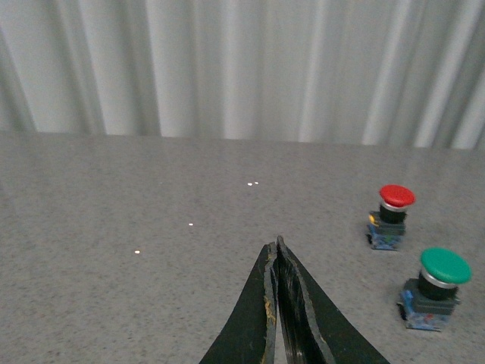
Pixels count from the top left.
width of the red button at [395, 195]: 4 centimetres
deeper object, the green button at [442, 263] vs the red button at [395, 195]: the red button
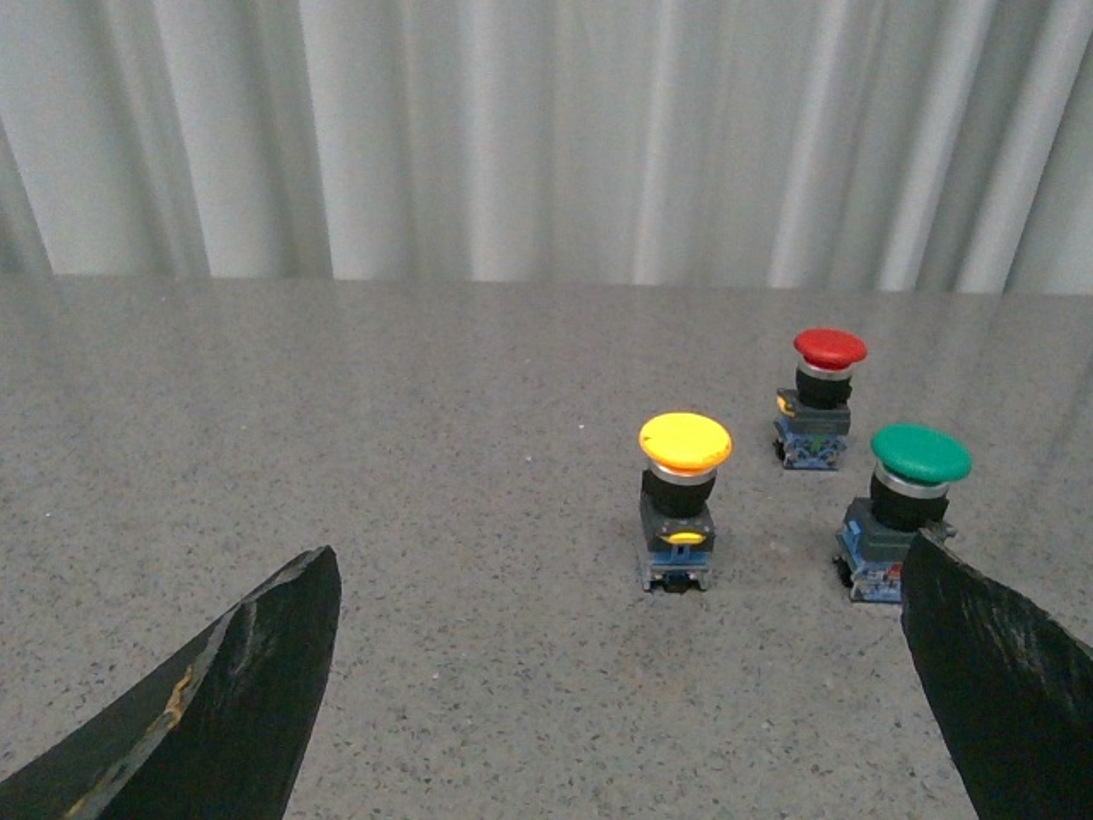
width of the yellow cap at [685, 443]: 4 centimetres
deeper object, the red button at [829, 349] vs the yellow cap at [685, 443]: the red button
